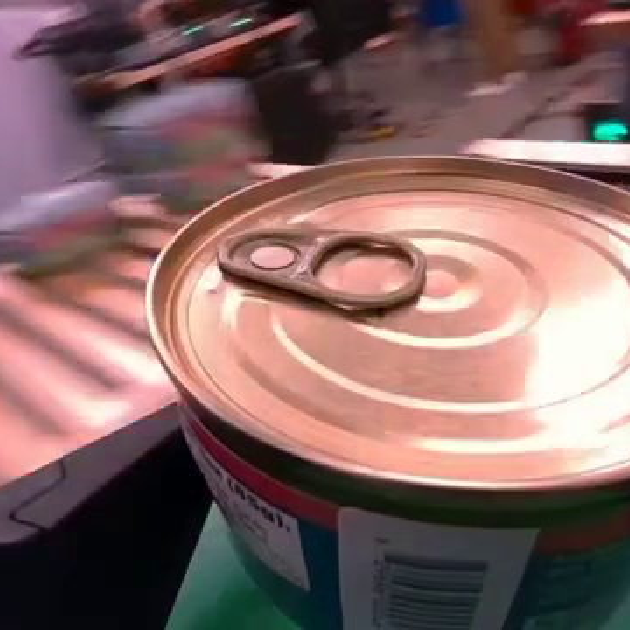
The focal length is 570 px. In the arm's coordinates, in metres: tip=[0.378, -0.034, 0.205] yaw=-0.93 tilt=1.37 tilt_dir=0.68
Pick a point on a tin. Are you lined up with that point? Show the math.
Tin: pixel (468, 343)
Where the gripper would land, going straight down: (441, 419)
Offset right in the picture ≈ 0.007 m
Offset up in the picture ≈ -0.016 m (measured in the arm's xy plane; from this camera angle, the point appears above the landing spot)
Picture right, in the arm's axes = (cos(yaw), sin(yaw)) = (cos(-0.93), sin(-0.93)) = (0.598, -0.802)
Picture up, in the arm's axes = (-sin(yaw), cos(yaw)) = (0.802, 0.598)
Move = offset right × picture right + offset up × picture up = 0.007 × (0.598, -0.802) + (-0.016) × (0.802, 0.598) = (-0.009, -0.015) m
Target = tip + move = (0.378, -0.034) + (-0.009, -0.015) = (0.369, -0.049) m
Distance to move = √((-0.009)² + (-0.015)²) = 0.017 m
Lined up (within 0.02 m)? 0.017 < 0.02, so yes
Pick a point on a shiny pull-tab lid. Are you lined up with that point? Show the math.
Shiny pull-tab lid: pixel (273, 256)
Where the gripper would land, going straight down: (441, 419)
Offset right in the picture ≈ -0.021 m
Offset up in the picture ≈ -0.002 m
Picture right, in the arm's axes = (cos(yaw), sin(yaw)) = (cos(-0.93), sin(-0.93)) = (0.598, -0.802)
Picture up, in the arm's axes = (-sin(yaw), cos(yaw)) = (0.802, 0.598)
Move = offset right × picture right + offset up × picture up = -0.021 × (0.598, -0.802) + (-0.002) × (0.802, 0.598) = (-0.014, 0.016) m
Target = tip + move = (0.378, -0.034) + (-0.014, 0.016) = (0.364, -0.018) m
Distance to move = √((-0.014)² + 0.016²) = 0.021 m
Lined up (within 0.02 m)? 0.021 ≥ 0.02, so no
